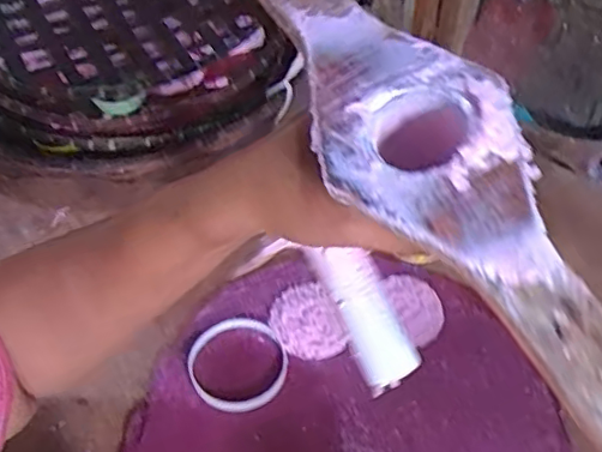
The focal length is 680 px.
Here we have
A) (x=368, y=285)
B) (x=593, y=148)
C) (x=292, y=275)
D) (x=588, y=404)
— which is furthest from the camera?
(x=593, y=148)

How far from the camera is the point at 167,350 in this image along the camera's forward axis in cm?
65.0

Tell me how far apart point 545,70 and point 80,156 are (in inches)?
25.15

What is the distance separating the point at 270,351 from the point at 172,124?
0.28m

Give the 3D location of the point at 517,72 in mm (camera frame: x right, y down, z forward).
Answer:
(311, -221, 977)

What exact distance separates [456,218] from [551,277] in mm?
34

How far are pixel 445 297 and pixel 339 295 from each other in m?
0.33

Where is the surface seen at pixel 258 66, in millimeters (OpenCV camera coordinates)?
(-50, -189, 801)

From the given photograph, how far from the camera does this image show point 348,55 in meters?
0.26

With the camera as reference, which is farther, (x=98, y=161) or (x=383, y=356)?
(x=98, y=161)

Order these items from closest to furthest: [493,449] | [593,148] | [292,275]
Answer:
[493,449], [292,275], [593,148]

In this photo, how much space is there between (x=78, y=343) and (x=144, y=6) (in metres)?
0.58

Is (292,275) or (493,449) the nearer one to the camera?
(493,449)

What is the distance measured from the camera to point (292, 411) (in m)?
0.61

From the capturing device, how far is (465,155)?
0.23 m

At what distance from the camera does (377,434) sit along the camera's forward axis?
23.60 inches

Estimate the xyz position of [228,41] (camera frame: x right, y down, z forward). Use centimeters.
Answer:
(-8.2, -21.0, 76.8)

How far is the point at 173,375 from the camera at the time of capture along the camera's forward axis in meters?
0.63

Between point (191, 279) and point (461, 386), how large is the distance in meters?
0.35

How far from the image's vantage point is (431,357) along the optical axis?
64.0cm

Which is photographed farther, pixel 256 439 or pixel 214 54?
pixel 214 54

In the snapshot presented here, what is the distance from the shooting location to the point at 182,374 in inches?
24.93

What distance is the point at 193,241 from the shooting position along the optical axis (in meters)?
0.31
